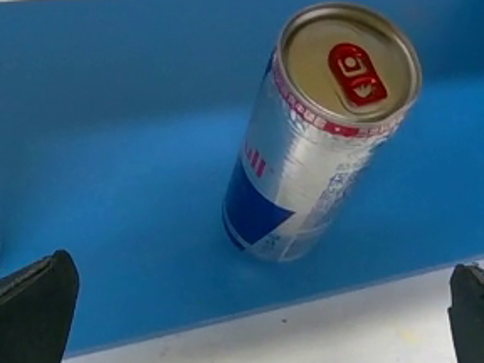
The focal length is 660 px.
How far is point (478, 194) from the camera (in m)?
0.381
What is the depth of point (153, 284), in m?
0.314
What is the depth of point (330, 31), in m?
0.229
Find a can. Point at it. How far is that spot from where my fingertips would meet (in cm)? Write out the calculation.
Where the fingertips would meet: pixel (260, 275), depth ≈ 14.9 cm
Can: pixel (340, 88), depth ≈ 21.9 cm
Ahead = object depth − fingertip depth = 21.9 − 14.9 = 7.0 cm
Right of the fingertips ≈ 2.4 cm
Down from the fingertips ≈ -5.4 cm
Distance = √(ahead² + right² + down²) = √(7.0² + 2.4² + (-5.4)²) = 9.2 cm
